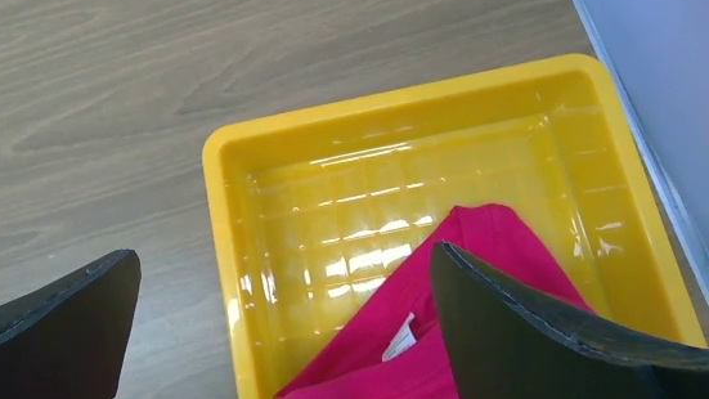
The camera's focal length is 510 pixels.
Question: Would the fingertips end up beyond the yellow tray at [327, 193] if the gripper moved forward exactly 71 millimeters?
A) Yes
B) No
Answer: B

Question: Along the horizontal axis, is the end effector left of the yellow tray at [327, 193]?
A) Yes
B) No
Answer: A

